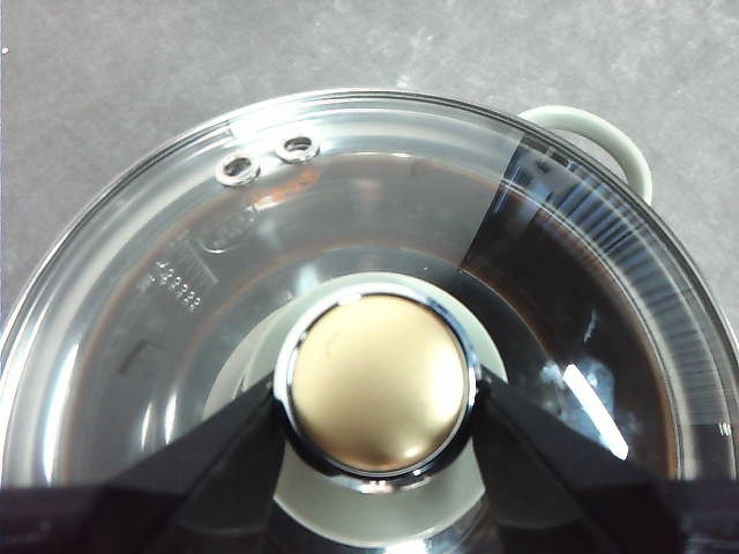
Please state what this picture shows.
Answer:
The picture shows a robotic gripper positioned at the gold-coloured knob of a transparent lid on a round vessel, which rests on a grey surface.
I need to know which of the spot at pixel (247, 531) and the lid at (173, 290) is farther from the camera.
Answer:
the lid at (173, 290)
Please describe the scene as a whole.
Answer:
A round pot with a pale green loop handle stands on a mottled grey surface, covered by a transparent lid with a metal rim. The lid has a gold-coloured knob at its centre and two small metal-ringed holes near its edge. Dark gripper fingers extend from the bottom of the view on either side of the knob, and bright reflections appear on the lid.
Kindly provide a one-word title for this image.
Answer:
Cookware
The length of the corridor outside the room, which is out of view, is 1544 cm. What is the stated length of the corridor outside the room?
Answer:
1544 cm
